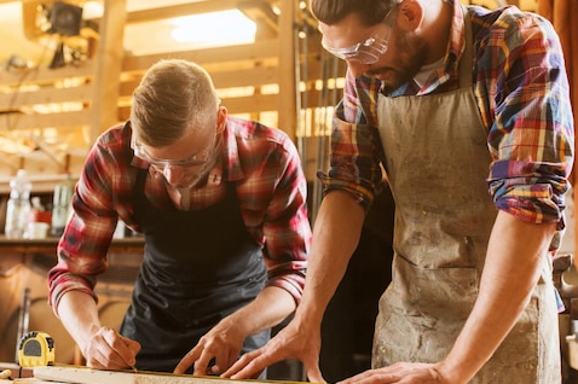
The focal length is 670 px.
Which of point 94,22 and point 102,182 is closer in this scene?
point 102,182

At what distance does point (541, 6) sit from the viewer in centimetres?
255

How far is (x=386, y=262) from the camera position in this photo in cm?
305

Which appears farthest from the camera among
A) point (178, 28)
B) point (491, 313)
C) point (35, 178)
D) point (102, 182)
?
point (178, 28)

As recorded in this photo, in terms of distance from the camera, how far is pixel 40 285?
4.09 meters

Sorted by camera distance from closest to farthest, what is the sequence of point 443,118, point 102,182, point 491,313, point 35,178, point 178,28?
1. point 491,313
2. point 443,118
3. point 102,182
4. point 35,178
5. point 178,28

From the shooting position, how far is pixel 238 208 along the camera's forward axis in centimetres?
208

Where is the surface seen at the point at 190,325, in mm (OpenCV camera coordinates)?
(-313, 424, 2116)

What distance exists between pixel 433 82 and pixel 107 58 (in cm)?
303

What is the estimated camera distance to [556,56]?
139cm

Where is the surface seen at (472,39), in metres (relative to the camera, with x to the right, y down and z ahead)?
(0.41, -0.34, 1.51)

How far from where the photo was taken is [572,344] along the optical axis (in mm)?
2048

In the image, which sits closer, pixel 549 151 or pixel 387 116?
pixel 549 151

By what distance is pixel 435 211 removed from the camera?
1.66 meters

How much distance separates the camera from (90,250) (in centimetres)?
204

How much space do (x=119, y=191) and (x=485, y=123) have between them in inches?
42.4

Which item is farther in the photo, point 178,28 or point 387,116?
point 178,28

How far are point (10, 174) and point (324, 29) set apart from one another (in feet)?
11.6

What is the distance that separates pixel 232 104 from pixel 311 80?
48cm

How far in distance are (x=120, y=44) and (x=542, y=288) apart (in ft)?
11.0

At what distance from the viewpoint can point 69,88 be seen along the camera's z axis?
167 inches

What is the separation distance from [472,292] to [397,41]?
61 centimetres

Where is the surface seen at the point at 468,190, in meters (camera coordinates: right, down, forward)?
(0.43, 0.00, 1.61)
